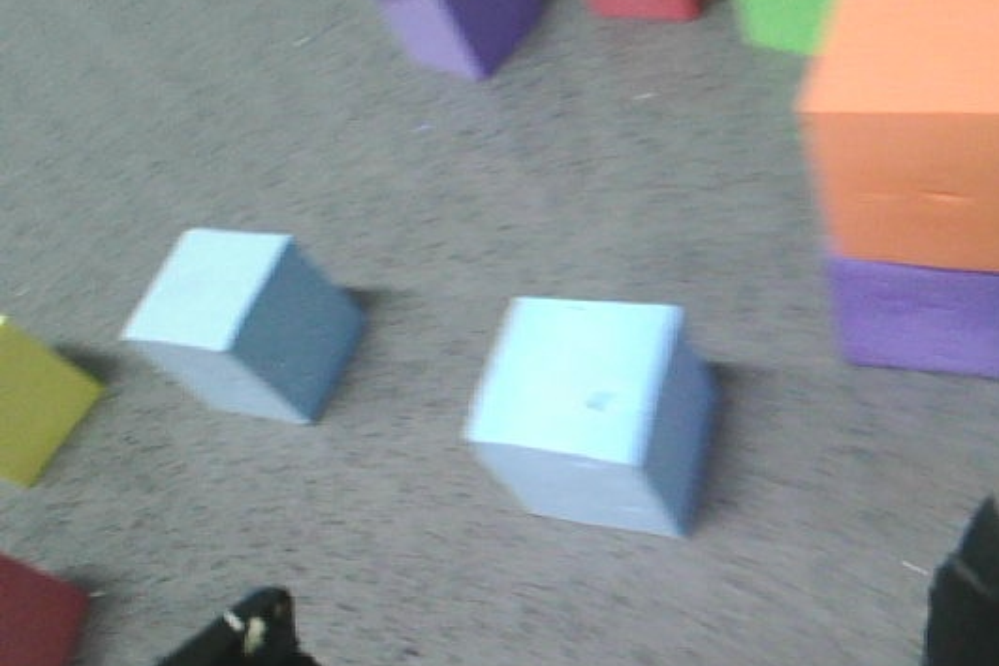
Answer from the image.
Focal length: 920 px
> If something moved straight from the lens to each object at the same pace, which trip, to the large orange cube seen at (934,96) or the blue block seen at (239,320), would be slower?
Options: the blue block | the large orange cube
the blue block
> Dragging a cursor across the photo from the left edge to the right edge, which would it pass first, the yellow cube seen at (47,396) or the blue block seen at (239,320)?
Options: the yellow cube | the blue block
the yellow cube
> To push the large orange cube seen at (934,96) toward the blue block seen at (239,320), which side of the large orange cube seen at (934,96) does my hand go on, left or right, from the camera's view?
Options: left | right
right
> If I poke the yellow cube seen at (47,396) on its right side, will it slide toward the centre of the photo?
Options: no | yes
no
> Which is safer from a crop that removes the top part of the photo, the large orange cube seen at (934,96) or the yellow cube seen at (47,396)?
Options: the large orange cube | the yellow cube
the yellow cube
> Scrolling through this picture from its lower end, which of the blue block seen at (239,320) or the large orange cube seen at (934,96) do you come across first?
Options: the large orange cube | the blue block
the blue block
